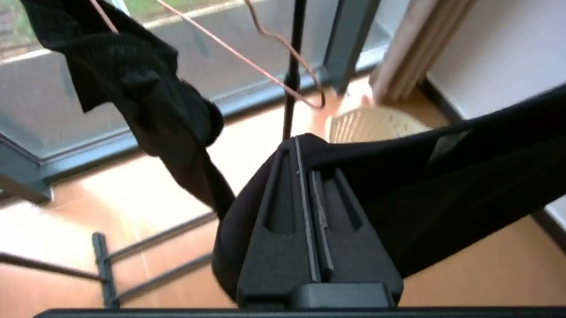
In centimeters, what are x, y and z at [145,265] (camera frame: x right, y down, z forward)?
(-55.4, 42.9, 116.4)

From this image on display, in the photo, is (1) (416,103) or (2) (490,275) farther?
(1) (416,103)

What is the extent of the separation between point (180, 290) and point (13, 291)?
0.637 meters

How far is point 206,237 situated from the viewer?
1222 mm

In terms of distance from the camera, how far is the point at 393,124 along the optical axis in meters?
1.186

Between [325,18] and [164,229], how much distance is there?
1.226m

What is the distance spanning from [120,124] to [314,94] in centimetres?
101.5

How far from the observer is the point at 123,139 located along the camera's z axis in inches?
55.16

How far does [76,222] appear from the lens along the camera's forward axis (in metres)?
1.241

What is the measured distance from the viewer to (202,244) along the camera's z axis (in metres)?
1.207

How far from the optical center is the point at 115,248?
1.190m

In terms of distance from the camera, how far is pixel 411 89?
1627 mm

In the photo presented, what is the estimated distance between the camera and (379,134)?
49.88 inches

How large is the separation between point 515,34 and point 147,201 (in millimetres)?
1666

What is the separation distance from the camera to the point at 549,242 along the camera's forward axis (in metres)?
1.210

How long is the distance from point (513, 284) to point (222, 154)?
1359mm

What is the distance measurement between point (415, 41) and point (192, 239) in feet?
4.258

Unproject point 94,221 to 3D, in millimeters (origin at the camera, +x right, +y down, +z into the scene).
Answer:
(-820, 266, 1245)

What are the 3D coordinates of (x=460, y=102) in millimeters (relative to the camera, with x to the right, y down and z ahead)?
(902, -296, 1427)
